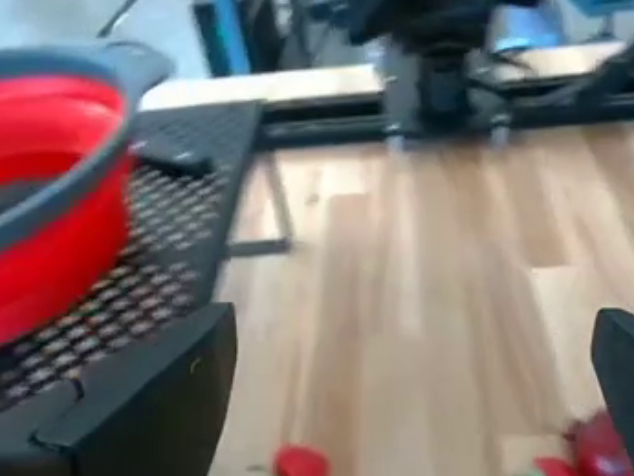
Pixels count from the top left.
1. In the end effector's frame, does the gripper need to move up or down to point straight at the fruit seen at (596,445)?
down
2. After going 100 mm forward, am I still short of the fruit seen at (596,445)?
yes
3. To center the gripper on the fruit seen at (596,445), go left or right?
right
